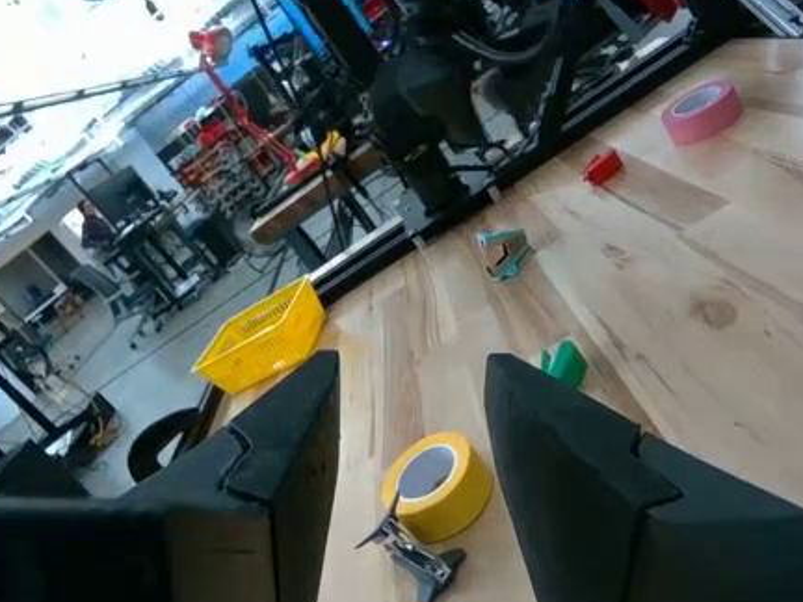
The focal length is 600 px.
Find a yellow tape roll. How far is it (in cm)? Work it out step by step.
Location: (439, 474)
Endpoints: (402, 523), (473, 452)
Apparent span = √((473 − 402)² + (523 − 452)²) = 100 px
Actual span ≈ 5.6 cm
Depth = focal length × actual span ÷ apparent span = 600 × 5.6 ÷ 100 = 33.6 cm
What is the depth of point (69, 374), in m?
4.076
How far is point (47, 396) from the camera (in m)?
3.892
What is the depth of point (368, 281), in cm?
76.8
